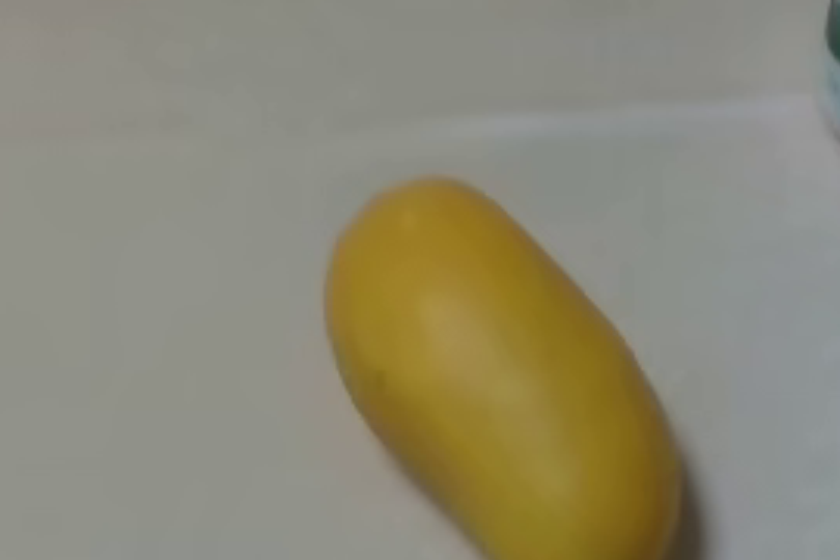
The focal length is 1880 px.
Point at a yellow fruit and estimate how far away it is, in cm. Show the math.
Location: (483, 368)
Endpoints: (416, 474), (599, 311)
Apparent size = sqrt((599 - 416)**2 + (474 - 311)**2) = 245 px
Physical size ~ 5.7 cm
Depth = focal length * physical size / apparent size = 1880 * 5.7 / 245 = 43.7 cm
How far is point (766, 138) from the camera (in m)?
0.510
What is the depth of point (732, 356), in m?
0.485
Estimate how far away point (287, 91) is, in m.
0.513
